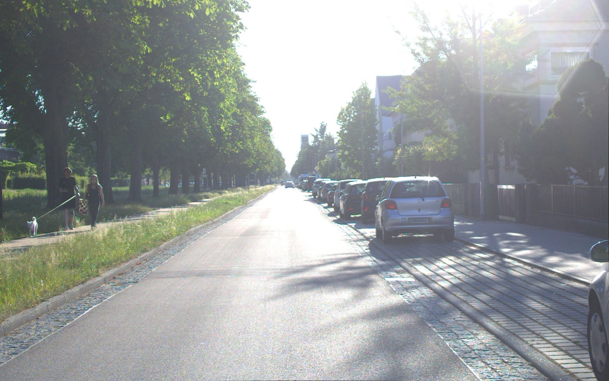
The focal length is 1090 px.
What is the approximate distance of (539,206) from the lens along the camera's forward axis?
95.6 feet

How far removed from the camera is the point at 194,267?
1931 cm

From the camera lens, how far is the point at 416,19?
43017 millimetres

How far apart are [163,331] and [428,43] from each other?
33513mm

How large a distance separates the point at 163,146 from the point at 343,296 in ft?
165

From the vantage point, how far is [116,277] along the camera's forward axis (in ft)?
56.6

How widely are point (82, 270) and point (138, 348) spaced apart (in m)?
6.70

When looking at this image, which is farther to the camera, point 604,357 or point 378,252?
point 378,252

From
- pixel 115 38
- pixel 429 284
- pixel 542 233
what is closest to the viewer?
pixel 429 284

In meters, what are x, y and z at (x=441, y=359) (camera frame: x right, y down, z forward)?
(1.15, 1.42, 8.97)

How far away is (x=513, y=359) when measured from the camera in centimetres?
911

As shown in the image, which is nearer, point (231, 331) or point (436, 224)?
point (231, 331)

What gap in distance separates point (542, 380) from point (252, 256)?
45.2 ft

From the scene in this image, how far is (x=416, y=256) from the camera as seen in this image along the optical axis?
70.3 feet

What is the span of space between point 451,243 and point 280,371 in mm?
16994

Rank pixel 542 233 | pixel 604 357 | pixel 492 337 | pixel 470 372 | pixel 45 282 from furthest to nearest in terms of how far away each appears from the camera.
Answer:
pixel 542 233 > pixel 45 282 > pixel 492 337 > pixel 470 372 > pixel 604 357

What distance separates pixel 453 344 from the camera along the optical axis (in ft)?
32.5

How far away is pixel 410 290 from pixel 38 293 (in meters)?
5.03

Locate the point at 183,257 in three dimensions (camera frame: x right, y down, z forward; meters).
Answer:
(-2.40, 1.42, 21.94)

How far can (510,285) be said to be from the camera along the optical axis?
15.2 m

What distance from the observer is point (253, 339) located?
1010 centimetres

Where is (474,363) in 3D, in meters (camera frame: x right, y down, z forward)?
(1.41, 1.43, 8.91)

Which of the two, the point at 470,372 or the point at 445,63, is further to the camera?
the point at 445,63
